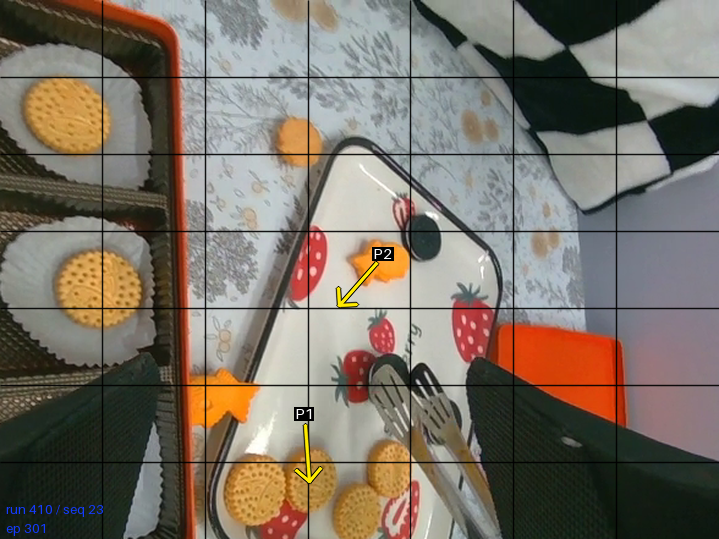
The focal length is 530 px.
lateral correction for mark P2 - right
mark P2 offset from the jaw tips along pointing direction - 0.205 metres
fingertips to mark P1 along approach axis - 0.071 metres
